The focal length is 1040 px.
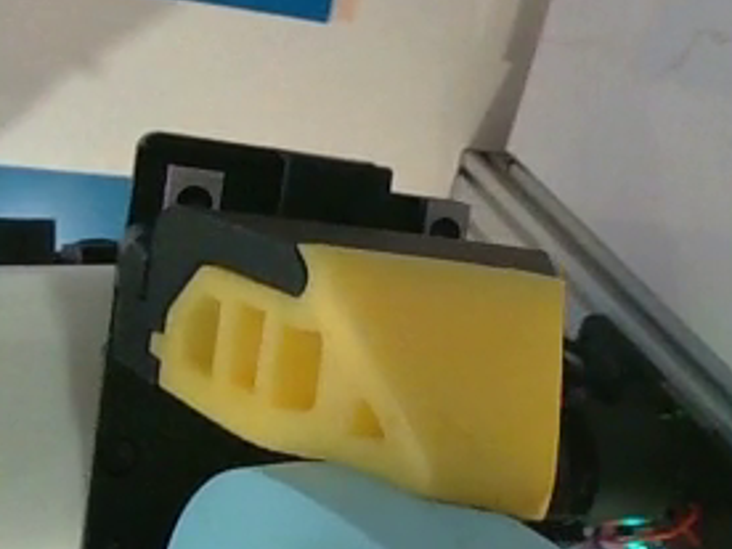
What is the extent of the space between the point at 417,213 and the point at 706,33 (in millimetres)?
390

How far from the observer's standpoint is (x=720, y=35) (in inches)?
20.25

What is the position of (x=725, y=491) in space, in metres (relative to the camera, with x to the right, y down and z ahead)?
(0.174, 0.106, 0.489)

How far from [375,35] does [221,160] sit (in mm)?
548

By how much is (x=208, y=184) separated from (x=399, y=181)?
0.596m

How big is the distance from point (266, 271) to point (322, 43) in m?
0.593

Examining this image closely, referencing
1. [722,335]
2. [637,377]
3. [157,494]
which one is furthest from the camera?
[637,377]

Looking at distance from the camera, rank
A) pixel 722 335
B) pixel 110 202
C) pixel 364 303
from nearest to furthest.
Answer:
pixel 364 303 → pixel 722 335 → pixel 110 202

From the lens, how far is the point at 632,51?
58.7 centimetres

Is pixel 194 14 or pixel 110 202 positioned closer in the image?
pixel 194 14

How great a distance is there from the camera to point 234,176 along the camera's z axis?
182mm

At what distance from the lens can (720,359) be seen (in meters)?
0.506

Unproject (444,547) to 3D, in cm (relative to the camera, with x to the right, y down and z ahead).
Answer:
(0.7, 2.5, 9.5)

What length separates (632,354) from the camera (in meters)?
0.565

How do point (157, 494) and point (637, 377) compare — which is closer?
point (157, 494)

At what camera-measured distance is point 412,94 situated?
29.12 inches

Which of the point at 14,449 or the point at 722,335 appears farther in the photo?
the point at 722,335

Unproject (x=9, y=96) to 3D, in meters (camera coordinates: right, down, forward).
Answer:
(-0.215, -0.109, 0.663)

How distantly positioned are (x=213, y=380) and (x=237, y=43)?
22.58 inches

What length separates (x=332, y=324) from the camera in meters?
0.118

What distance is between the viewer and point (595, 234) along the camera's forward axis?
616 mm

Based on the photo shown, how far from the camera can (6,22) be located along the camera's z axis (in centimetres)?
64.0

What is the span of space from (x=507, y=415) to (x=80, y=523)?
0.099m
